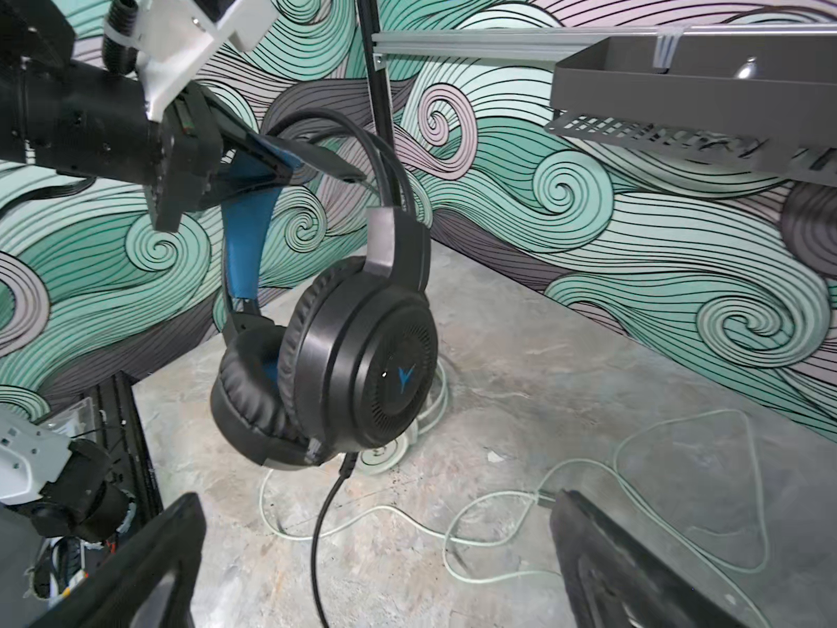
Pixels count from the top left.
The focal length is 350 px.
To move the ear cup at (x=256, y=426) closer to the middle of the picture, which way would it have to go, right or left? Right
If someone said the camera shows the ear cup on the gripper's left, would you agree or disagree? Agree
